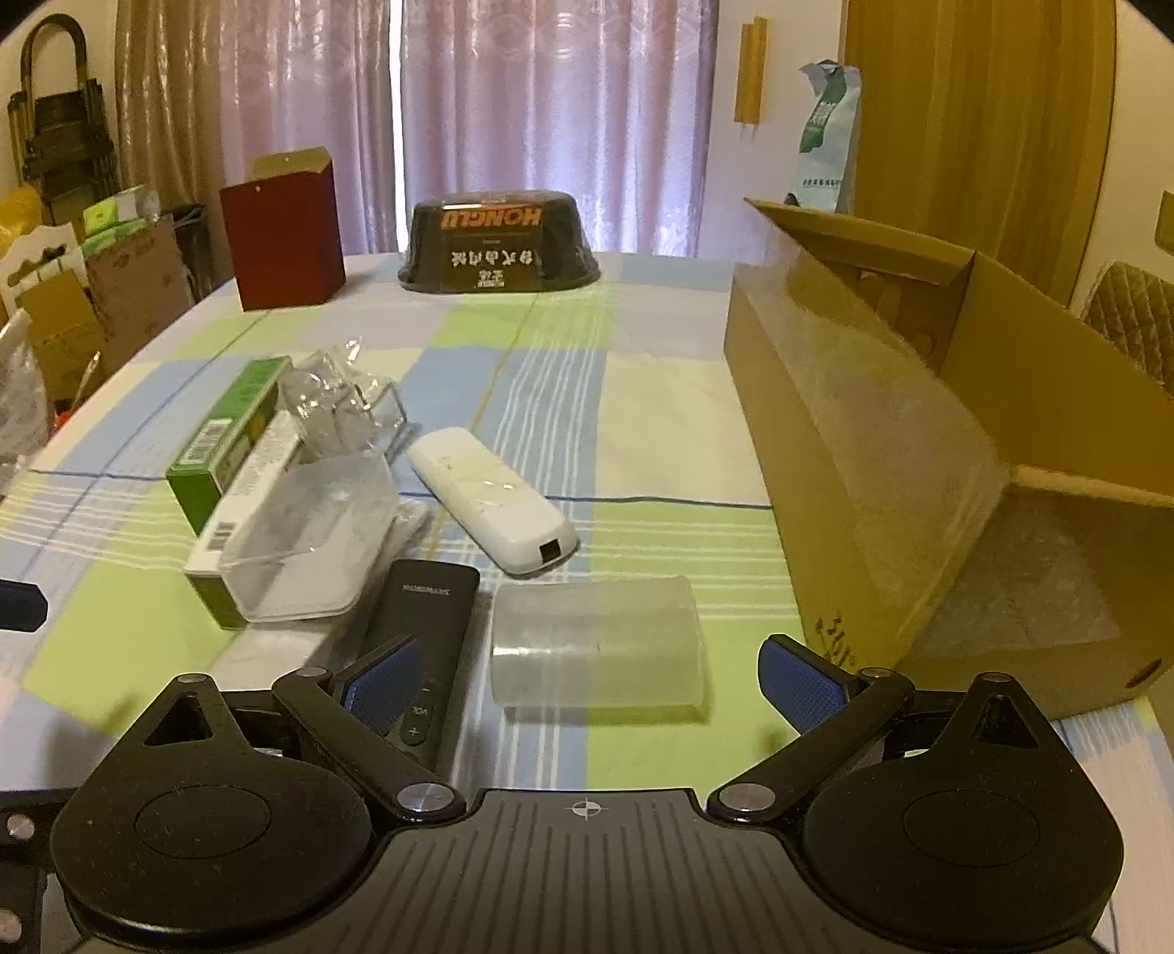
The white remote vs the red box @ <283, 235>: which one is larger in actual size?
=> the red box
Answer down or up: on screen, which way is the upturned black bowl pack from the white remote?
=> up
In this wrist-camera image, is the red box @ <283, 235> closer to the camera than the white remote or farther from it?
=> farther
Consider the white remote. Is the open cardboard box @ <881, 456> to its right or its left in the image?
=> right
